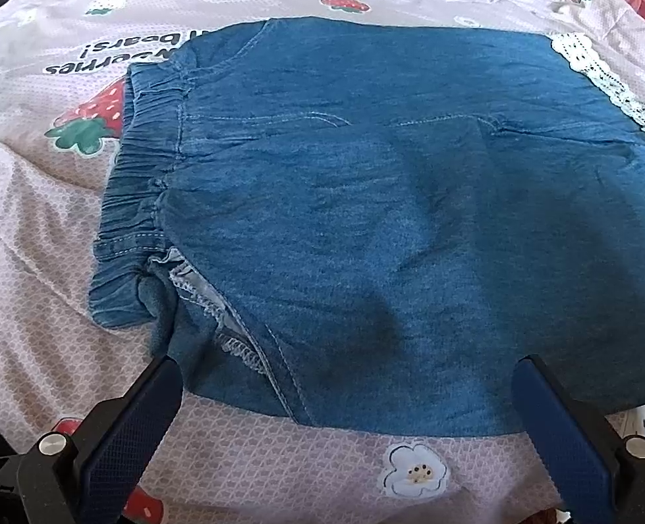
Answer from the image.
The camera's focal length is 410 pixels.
Not the pixel distance, the real one: how far is the surface at x=157, y=261 from the surface at x=224, y=345?
[A] 0.09m
[B] 0.05m
=> [B] 0.05m
how far away is the surface at x=535, y=341 from the camera in this shot
[A] 0.16m
[B] 0.23m
=> [A] 0.16m
How far is the surface at x=460, y=135 from where the picture was taken?
[A] 0.13m
[B] 0.22m
[C] 0.08m
=> [B] 0.22m
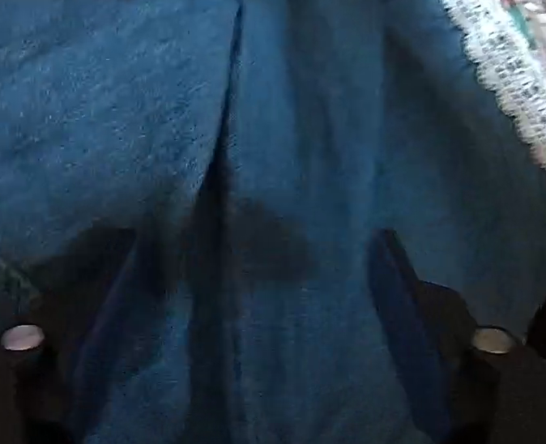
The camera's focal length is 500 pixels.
Not the pixel distance, the real one: how far is the surface at x=249, y=293 from the surface at x=260, y=427?
[A] 0.02m
[B] 0.04m
=> [B] 0.04m
how far away is the surface at x=153, y=389 from the camera in this shot
[A] 0.11m
[B] 0.17m
=> [A] 0.11m
How far is the surface at x=373, y=160 from where the picture was taken?
[A] 0.05m
[B] 0.03m
[C] 0.10m
[D] 0.18m
=> [D] 0.18m
